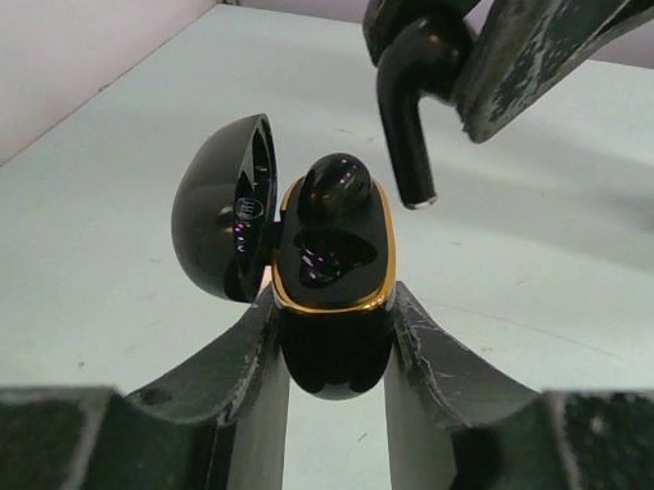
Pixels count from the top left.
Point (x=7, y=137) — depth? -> Close to 0.602 metres.
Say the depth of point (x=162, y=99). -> About 0.659 metres from the camera.
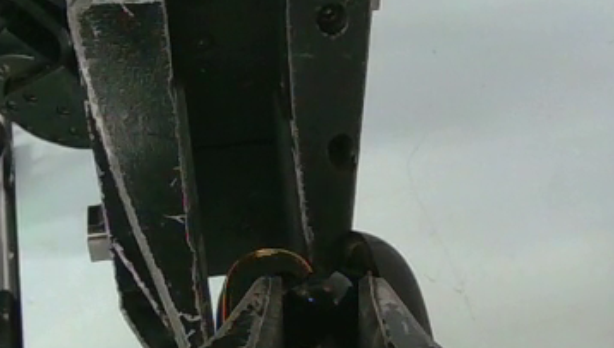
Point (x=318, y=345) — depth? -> Close to 0.139 metres.
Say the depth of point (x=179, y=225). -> About 0.176 metres from the camera.
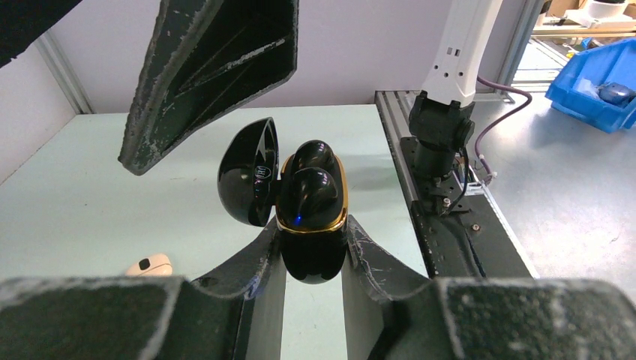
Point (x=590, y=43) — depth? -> Close to 1.055 metres.
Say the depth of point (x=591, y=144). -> About 0.613 metres from the camera.
